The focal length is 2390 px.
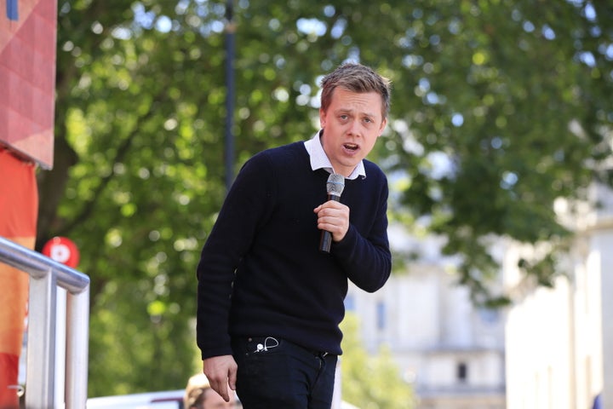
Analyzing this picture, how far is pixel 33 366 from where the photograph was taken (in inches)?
302

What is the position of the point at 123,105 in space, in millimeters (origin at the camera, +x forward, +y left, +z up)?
(41156, 3160, 1709)

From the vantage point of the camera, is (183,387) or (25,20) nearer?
(25,20)

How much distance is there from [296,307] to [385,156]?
28.7 m

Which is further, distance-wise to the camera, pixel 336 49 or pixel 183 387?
pixel 183 387

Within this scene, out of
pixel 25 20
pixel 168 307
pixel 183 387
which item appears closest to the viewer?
pixel 25 20

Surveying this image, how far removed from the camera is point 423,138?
1431 inches

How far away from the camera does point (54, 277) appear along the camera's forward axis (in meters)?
7.81

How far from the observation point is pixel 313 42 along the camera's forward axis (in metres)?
35.5

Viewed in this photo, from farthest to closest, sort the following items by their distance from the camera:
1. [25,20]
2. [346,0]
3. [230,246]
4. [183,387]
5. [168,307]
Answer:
[183,387]
[168,307]
[346,0]
[25,20]
[230,246]

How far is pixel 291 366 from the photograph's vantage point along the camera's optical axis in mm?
8352

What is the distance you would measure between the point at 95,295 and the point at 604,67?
10.00m

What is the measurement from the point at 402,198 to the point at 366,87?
101ft

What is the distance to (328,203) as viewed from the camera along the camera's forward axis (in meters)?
8.19

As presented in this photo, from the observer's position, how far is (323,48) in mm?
35875

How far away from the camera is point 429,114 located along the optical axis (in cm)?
3587

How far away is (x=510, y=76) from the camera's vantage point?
119 ft

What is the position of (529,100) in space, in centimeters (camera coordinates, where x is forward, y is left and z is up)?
(3709, -347, 162)

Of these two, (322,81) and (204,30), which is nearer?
(322,81)

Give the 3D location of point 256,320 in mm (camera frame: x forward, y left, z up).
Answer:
(8469, 177, -412)

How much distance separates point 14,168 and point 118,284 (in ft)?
123

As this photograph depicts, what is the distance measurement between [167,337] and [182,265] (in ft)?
61.4

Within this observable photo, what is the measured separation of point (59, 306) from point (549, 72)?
3043 cm
